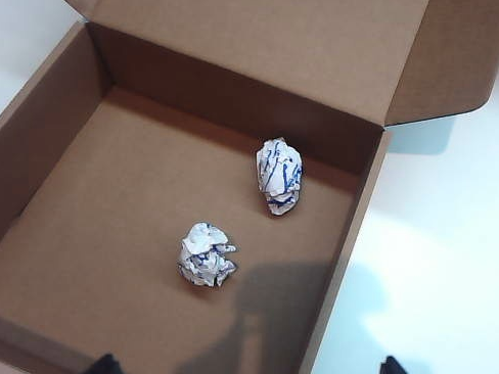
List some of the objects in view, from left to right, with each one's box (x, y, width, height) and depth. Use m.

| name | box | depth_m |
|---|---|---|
| crumpled white paper ball | [177, 222, 60, 65] | 0.265 |
| crumpled white paper ball | [257, 138, 46, 78] | 0.288 |

